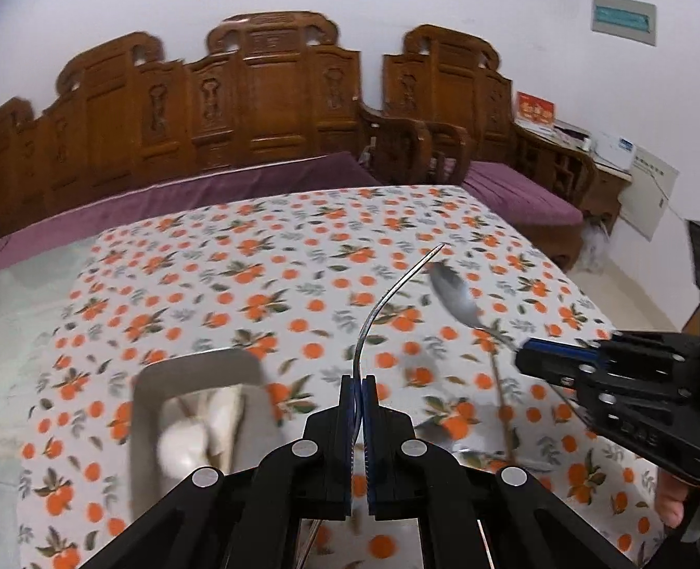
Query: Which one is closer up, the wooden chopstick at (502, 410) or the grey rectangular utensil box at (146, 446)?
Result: Going with the grey rectangular utensil box.
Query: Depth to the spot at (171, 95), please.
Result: Its depth is about 93.6cm.
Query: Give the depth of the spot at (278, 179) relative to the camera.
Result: Depth: 101.2cm.
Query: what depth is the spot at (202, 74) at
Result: Close to 93.9cm.
